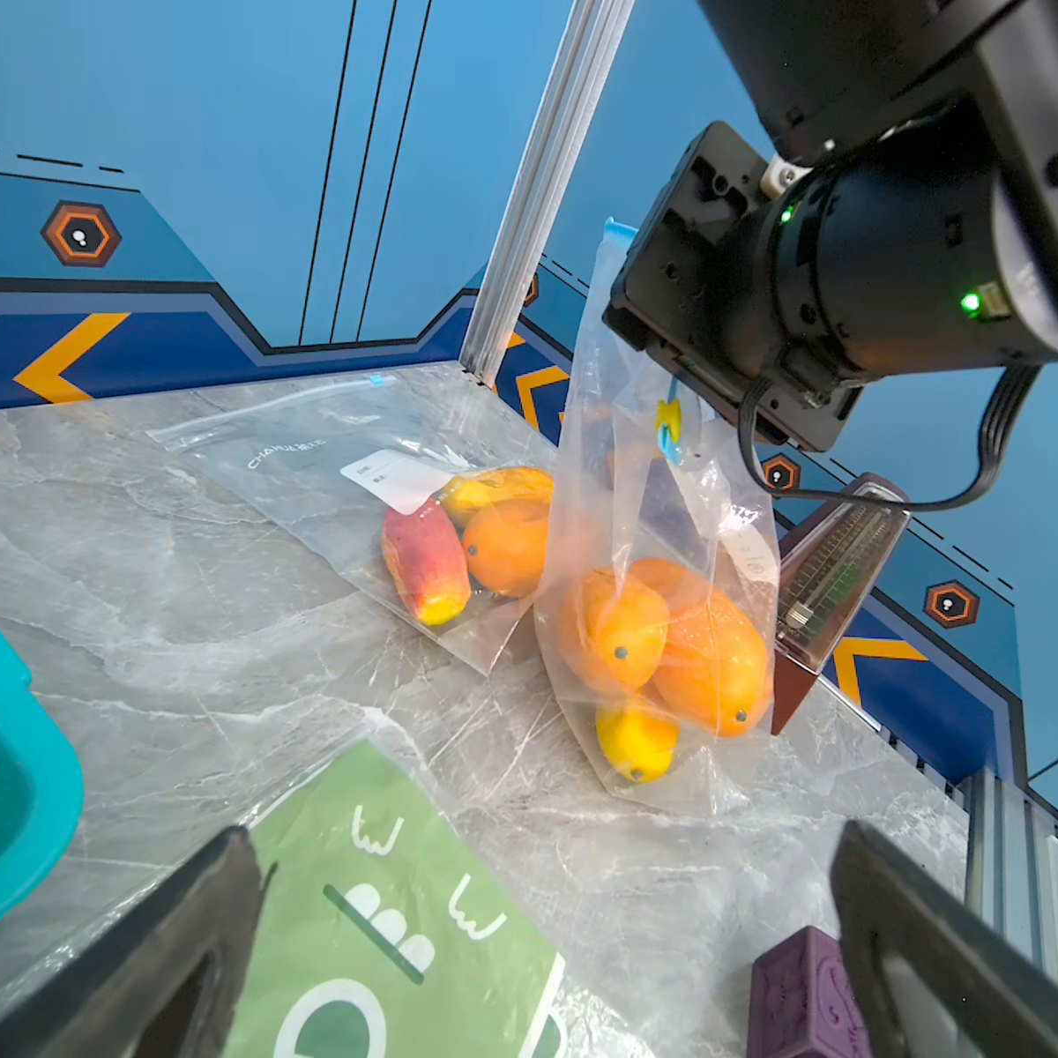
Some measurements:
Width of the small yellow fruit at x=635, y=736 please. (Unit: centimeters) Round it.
5 cm

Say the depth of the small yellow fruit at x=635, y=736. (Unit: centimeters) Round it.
38 cm

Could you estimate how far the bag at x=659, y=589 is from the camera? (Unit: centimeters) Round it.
35 cm

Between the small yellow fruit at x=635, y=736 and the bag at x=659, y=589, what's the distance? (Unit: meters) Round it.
0.10 m

